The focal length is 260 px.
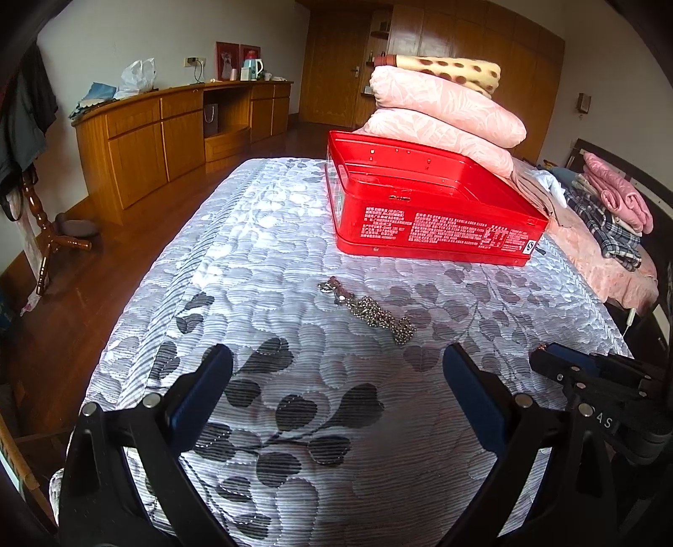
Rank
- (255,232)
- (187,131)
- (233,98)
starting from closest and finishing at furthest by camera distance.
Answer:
(255,232), (187,131), (233,98)

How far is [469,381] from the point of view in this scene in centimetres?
8.2

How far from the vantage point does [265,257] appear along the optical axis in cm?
21.5

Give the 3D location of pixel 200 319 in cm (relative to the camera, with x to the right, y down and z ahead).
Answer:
(-9.3, 2.9, 15.6)

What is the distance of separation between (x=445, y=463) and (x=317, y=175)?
1.262 feet

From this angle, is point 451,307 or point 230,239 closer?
point 451,307

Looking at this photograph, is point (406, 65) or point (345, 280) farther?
point (406, 65)

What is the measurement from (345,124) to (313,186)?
3.847 meters

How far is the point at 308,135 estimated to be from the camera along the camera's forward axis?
278.1 cm

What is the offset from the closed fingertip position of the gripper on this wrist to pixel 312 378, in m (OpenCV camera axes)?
(-0.015, 0.023, 0.009)

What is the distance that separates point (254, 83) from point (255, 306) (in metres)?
2.345

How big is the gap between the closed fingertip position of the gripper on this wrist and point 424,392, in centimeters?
6.4

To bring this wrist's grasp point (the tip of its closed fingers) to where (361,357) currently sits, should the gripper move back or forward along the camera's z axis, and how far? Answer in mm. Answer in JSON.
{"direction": "forward", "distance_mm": 24}

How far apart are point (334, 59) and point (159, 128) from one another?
315.3cm

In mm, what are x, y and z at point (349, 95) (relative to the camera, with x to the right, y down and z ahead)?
(162, -2700, 3188)

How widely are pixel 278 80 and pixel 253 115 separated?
660mm

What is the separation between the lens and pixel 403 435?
11.8 centimetres

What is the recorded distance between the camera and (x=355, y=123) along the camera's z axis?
3.439 metres

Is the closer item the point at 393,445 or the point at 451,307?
the point at 393,445

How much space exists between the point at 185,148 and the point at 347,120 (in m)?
2.864

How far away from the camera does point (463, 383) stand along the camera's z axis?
87 mm

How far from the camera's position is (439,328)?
0.588ft

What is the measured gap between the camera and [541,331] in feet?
0.608

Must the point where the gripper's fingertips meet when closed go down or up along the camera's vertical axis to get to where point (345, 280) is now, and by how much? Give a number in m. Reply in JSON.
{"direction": "up", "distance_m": 0.032}

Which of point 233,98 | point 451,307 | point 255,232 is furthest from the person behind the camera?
point 233,98

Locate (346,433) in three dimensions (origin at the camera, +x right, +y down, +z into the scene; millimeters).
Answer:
(4, 81, 116)

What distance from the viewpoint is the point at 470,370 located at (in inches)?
3.30
